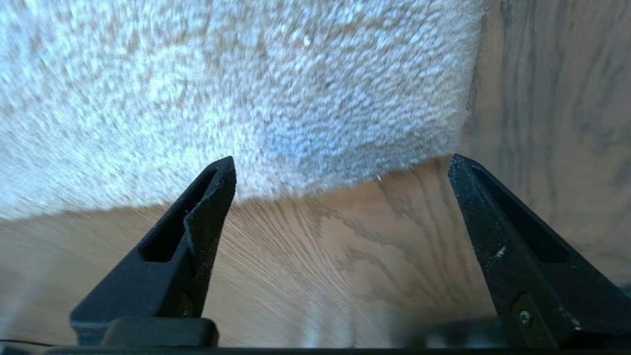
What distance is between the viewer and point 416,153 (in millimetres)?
178

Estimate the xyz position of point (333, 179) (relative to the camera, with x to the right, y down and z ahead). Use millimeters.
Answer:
(11, -3, 194)

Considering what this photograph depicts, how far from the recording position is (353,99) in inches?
5.69

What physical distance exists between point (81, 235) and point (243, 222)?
6.29 inches

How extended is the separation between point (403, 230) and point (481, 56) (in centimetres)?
15.5

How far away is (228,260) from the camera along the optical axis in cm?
32.3

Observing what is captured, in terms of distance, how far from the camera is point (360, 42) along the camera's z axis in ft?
0.399

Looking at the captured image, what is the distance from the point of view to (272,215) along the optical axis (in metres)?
0.248

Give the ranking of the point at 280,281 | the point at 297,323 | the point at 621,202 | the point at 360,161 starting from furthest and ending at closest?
the point at 297,323, the point at 280,281, the point at 621,202, the point at 360,161

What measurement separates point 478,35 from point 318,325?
505 mm

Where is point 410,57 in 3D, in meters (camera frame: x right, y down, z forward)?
(0.039, -0.051, 0.128)

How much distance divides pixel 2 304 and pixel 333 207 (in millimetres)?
602

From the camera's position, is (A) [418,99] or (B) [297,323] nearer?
(A) [418,99]

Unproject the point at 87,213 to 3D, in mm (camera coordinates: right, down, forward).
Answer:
(-186, 24, 256)

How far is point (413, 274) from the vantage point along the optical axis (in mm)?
334

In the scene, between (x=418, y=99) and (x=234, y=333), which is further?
(x=234, y=333)

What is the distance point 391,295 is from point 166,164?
309mm

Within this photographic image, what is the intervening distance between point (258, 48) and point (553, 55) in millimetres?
124

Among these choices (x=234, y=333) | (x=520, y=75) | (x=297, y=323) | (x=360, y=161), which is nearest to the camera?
(x=520, y=75)

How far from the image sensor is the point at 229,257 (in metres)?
0.316

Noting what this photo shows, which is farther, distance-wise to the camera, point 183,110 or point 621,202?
point 621,202

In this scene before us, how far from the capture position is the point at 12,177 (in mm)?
202

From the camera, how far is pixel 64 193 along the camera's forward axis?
214 mm
